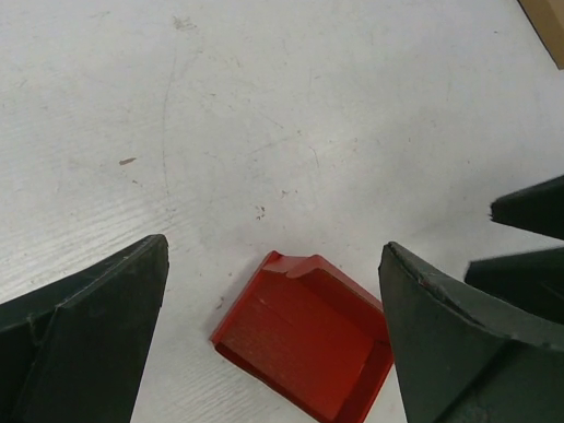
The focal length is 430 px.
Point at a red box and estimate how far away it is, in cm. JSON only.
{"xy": [304, 328], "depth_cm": 34.7}
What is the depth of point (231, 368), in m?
0.322
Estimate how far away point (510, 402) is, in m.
0.061
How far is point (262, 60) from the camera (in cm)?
38.2
